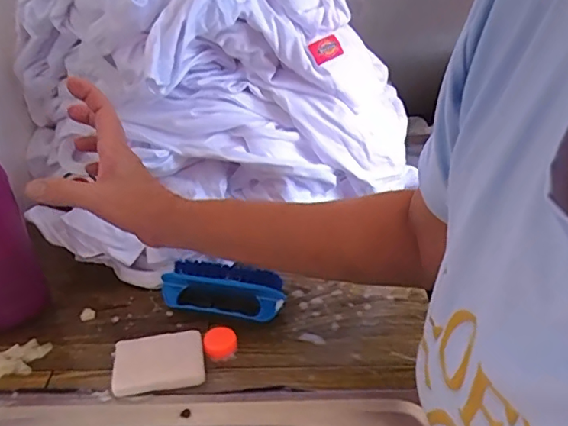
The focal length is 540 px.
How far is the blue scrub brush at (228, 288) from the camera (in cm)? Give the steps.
Edge pixels: (162, 278), (286, 298)
Real size across the view ≈ 12.8 cm
Size in the image = sqrt((286 - 162)^2 + (298 - 278)^2) = 126 px
Distance = focal length * real size / size in the image = 540 * 12.8 / 126 = 54.9 cm
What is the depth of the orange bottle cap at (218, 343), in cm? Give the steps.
Edge pixels: (202, 343), (237, 343)
Real size across the view ≈ 3.3 cm
Size in the image = 237 - 202 = 35 px
Distance = focal length * real size / size in the image = 540 * 3.3 / 35 = 50.9 cm
